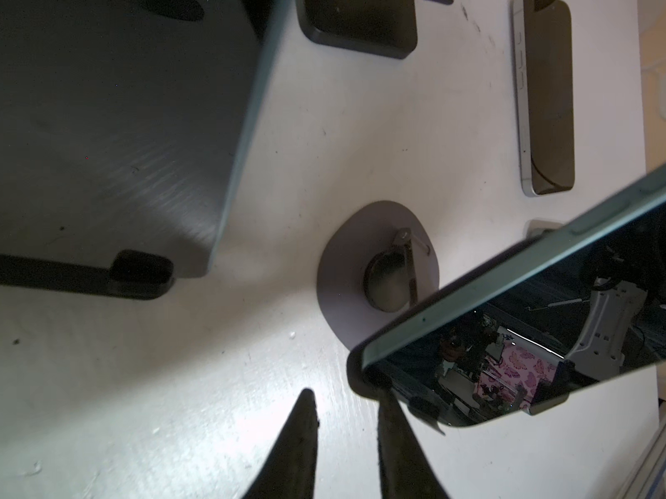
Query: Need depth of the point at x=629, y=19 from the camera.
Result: 30.2 centimetres.
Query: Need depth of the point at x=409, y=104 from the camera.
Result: 16.7 centimetres.
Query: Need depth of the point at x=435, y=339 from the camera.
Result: 8.6 centimetres.
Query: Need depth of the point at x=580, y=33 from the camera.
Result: 25.6 centimetres.
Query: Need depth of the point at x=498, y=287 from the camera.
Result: 7.3 centimetres.
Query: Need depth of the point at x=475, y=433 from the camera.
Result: 20.1 centimetres.
